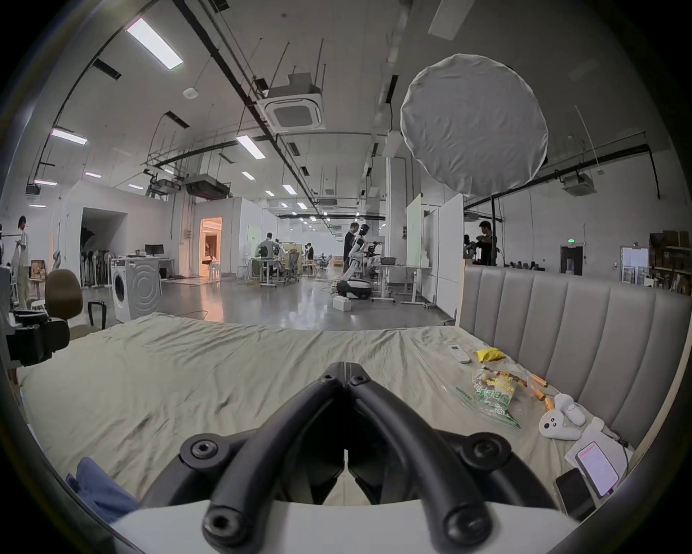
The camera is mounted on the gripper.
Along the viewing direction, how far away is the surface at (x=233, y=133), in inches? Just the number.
159.1

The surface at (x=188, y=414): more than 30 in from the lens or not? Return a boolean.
False

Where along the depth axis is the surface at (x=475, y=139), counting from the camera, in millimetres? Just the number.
778

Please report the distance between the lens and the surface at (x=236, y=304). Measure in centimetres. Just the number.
340.9

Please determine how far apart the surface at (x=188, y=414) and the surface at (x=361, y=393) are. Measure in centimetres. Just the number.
53.0

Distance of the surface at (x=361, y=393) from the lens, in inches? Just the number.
3.1

